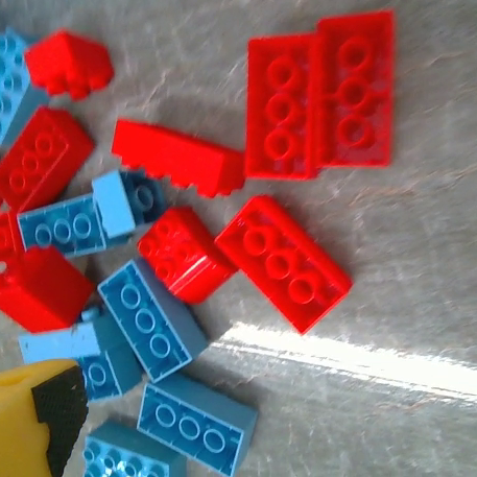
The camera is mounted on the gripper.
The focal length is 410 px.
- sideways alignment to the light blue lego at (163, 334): 6.8 cm to the left
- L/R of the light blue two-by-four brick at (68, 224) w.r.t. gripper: Left
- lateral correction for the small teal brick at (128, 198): Left
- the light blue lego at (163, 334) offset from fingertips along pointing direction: 10.7 cm
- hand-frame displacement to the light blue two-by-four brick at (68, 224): 12.8 cm to the left, 3.2 cm down, 14.5 cm forward
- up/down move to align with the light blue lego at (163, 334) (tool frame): 8.1 cm down
